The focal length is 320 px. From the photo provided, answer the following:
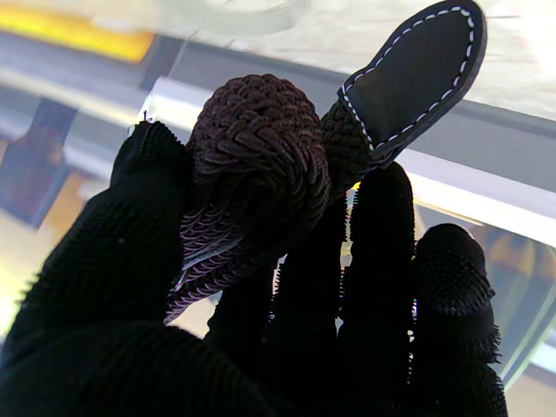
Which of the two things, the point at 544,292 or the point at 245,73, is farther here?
the point at 245,73

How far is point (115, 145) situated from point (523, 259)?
0.652m

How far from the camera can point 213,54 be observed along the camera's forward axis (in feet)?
1.834

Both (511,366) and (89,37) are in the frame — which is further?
(89,37)

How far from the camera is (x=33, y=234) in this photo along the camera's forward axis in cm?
61.4

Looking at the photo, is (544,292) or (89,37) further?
(89,37)

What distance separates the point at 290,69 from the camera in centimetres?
50.4

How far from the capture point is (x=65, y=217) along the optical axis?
596mm

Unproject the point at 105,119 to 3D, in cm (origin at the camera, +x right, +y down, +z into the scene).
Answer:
(-31.8, -16.5, 60.4)

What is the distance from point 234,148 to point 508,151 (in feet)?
1.414

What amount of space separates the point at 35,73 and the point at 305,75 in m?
0.579

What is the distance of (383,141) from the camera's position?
104 mm

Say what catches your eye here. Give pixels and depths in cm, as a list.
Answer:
- dark braided belt (258, 168): 8.8 cm

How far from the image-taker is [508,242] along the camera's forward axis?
0.371 metres

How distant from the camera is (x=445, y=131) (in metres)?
0.416

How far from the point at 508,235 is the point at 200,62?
21.27 inches

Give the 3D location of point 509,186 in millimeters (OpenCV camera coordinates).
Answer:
(289, -27, 381)

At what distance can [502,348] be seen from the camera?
35.4 cm
